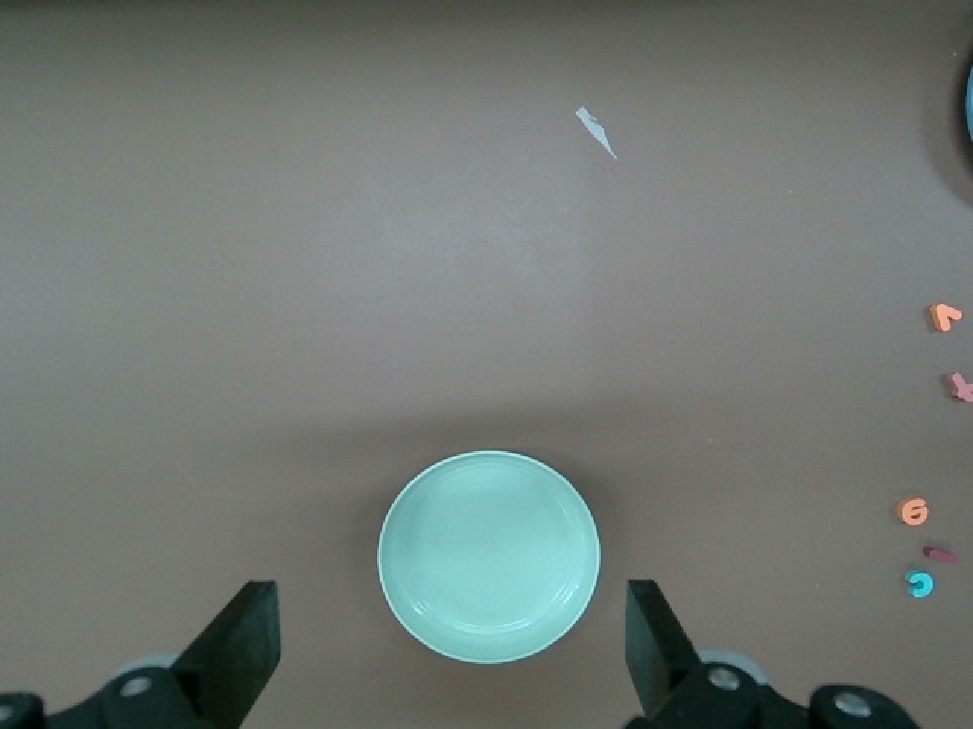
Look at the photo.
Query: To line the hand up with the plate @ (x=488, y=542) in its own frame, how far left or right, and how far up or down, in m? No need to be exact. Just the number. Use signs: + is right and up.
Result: 0.01, -0.13
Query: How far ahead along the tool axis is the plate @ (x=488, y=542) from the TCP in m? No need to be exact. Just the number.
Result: 0.37
